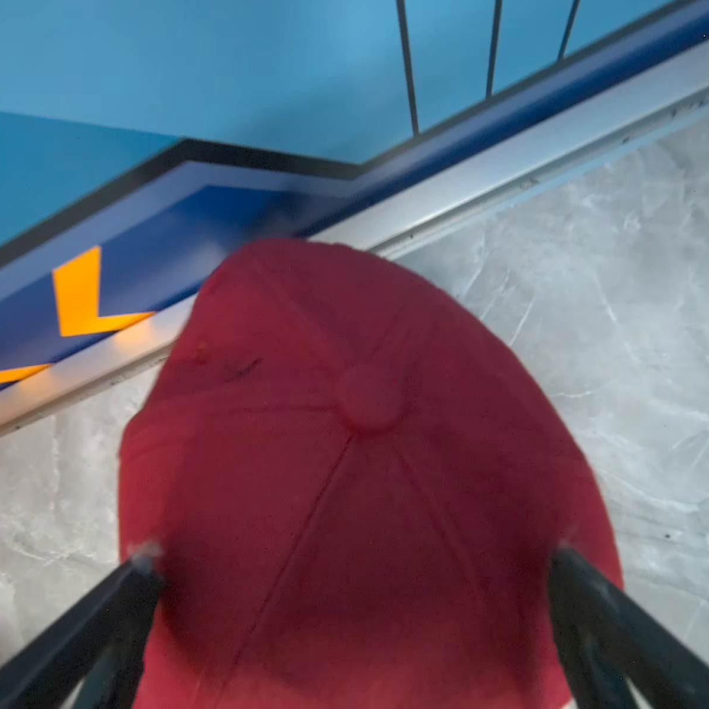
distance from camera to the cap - 4 inches.
